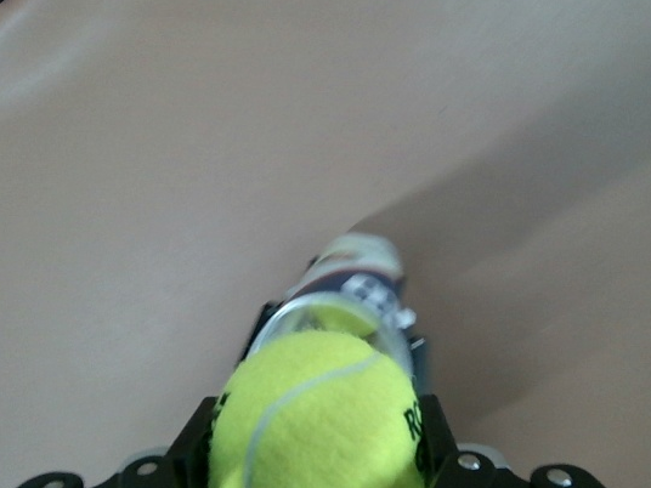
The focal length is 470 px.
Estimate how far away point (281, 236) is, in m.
0.426
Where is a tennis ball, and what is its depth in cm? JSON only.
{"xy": [317, 432], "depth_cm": 11.3}
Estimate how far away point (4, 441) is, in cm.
51.1
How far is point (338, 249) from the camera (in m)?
0.360
